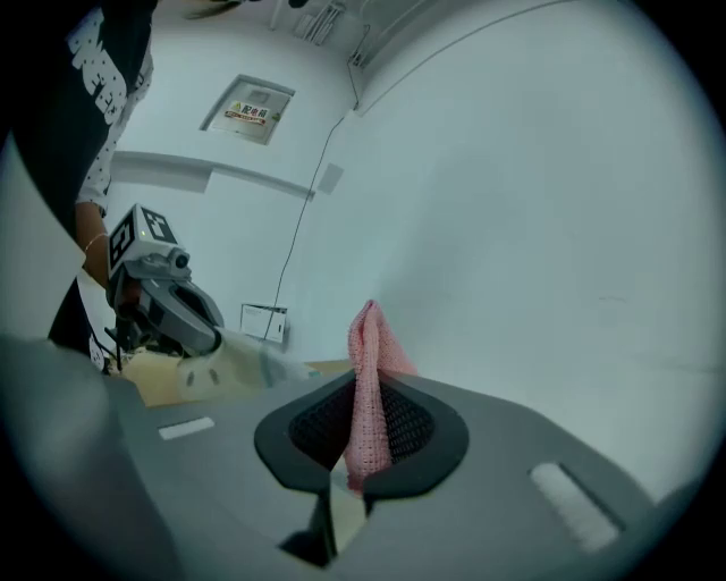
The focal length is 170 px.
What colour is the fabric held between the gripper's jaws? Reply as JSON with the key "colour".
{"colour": "pink"}

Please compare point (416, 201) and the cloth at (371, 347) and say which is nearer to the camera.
the cloth at (371, 347)

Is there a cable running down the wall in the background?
Yes, there is.

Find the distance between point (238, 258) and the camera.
0.883 m

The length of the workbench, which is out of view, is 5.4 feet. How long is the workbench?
5.4 feet

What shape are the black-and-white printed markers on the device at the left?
The markers are square.

